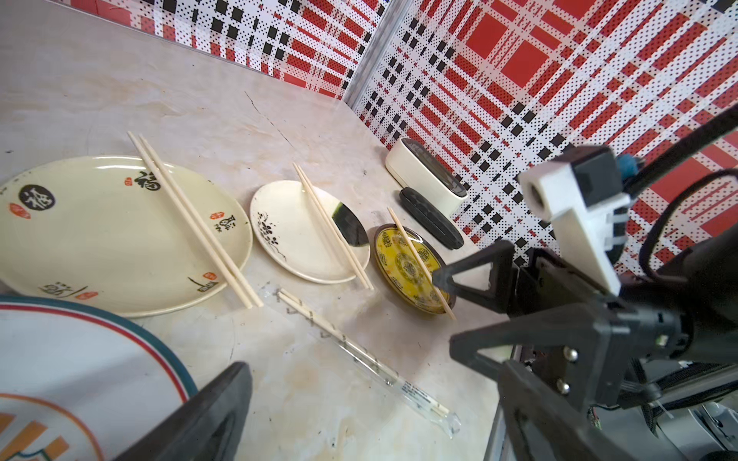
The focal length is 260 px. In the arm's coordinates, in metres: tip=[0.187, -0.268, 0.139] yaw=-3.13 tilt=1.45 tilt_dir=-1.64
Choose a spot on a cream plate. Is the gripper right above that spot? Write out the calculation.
Cream plate: pixel (98, 244)
Spot straight below the gripper: below the image
Offset right in the image ≈ -0.156 m
Offset up in the image ≈ 0.096 m
Image right, in the arm's axes = (cos(yaw), sin(yaw)) = (cos(-3.13), sin(-3.13)) = (-1.000, -0.012)
Image up, in the arm's axes = (-sin(yaw), cos(yaw)) = (0.012, -1.000)
Move = offset right × image right + offset up × image up = -0.156 × (-1.000, -0.012) + 0.096 × (0.012, -1.000) = (0.157, -0.094) m
Target = tip + move = (0.187, -0.268) + (0.157, -0.094) = (0.344, -0.362) m
Length of the move = √(0.157² + (-0.094)²) = 0.183 m
Lined up (within 0.02 m)? 0.183 ≥ 0.02, so no
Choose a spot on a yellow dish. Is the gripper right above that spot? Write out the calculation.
Yellow dish: pixel (396, 261)
Spot straight below the gripper: below the image
Offset right in the image ≈ 0.115 m
Offset up in the image ≈ 0.237 m
Image right, in the arm's axes = (cos(yaw), sin(yaw)) = (cos(-3.13), sin(-3.13)) = (-1.000, -0.012)
Image up, in the arm's axes = (-sin(yaw), cos(yaw)) = (0.012, -1.000)
Move = offset right × image right + offset up × image up = 0.115 × (-1.000, -0.012) + 0.237 × (0.012, -1.000) = (-0.112, -0.238) m
Target = tip + move = (0.187, -0.268) + (-0.112, -0.238) = (0.075, -0.506) m
Length of the move = √((-0.112)² + (-0.238)²) = 0.263 m
Lined up (within 0.02 m)? 0.263 ≥ 0.02, so no
